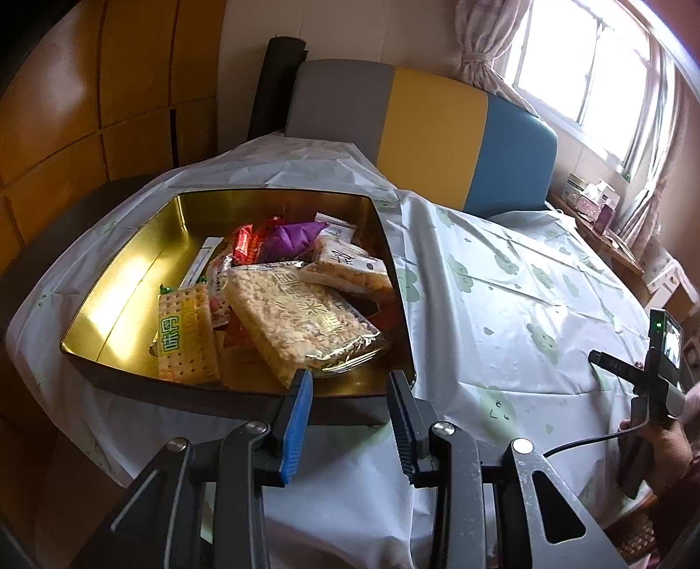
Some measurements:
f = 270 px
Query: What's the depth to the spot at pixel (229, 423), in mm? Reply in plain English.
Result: Depth: 163 millimeters.
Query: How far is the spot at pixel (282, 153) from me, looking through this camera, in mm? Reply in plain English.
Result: The spot at pixel (282, 153) sits about 631 millimeters away.
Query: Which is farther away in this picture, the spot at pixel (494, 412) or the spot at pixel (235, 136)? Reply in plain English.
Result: It's the spot at pixel (235, 136).
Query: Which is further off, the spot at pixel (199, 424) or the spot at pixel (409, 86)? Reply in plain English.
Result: The spot at pixel (409, 86).
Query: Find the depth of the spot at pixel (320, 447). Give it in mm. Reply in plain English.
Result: About 162 millimeters from the camera.
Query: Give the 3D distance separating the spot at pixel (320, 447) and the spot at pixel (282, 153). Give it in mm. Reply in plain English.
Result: Approximately 706 millimeters.
